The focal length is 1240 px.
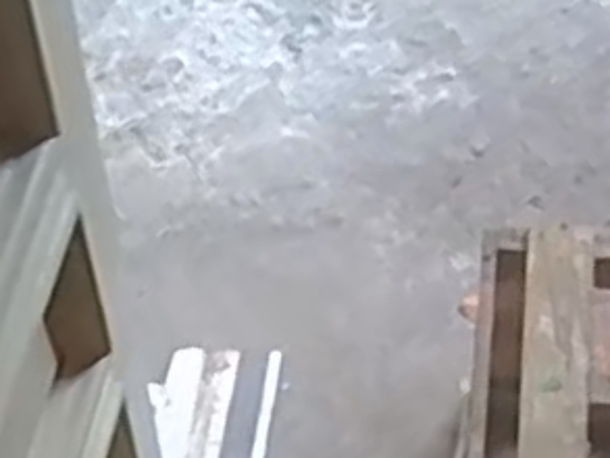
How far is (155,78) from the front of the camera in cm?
216.4

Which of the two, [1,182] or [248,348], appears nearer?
[1,182]

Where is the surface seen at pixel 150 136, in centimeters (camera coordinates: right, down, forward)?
(-24.8, -15.1, 210.0)

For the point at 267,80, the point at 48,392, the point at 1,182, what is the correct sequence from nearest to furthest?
1. the point at 1,182
2. the point at 48,392
3. the point at 267,80

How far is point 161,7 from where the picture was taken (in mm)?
2226

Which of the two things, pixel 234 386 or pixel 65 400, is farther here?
pixel 234 386

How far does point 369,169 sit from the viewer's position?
202.7 centimetres

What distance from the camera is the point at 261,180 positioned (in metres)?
2.039

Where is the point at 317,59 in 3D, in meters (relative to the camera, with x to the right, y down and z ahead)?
(0.024, -0.285, 2.123)

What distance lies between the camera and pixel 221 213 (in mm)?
2024

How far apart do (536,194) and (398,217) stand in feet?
0.746

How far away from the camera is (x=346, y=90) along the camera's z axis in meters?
2.087

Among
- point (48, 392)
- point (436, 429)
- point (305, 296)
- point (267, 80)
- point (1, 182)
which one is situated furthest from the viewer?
point (267, 80)

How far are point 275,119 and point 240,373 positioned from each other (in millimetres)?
458

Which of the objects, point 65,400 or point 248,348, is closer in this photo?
point 65,400

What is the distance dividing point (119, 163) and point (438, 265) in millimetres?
546

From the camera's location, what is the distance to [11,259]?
32.15 inches

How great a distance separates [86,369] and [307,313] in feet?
2.986

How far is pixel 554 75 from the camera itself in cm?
209.0

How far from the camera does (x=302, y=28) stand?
215.5 centimetres

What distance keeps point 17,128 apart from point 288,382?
1.110 metres

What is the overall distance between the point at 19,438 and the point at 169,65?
4.300 ft

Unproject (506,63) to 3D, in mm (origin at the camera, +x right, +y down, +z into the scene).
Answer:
(339, -278, 2071)
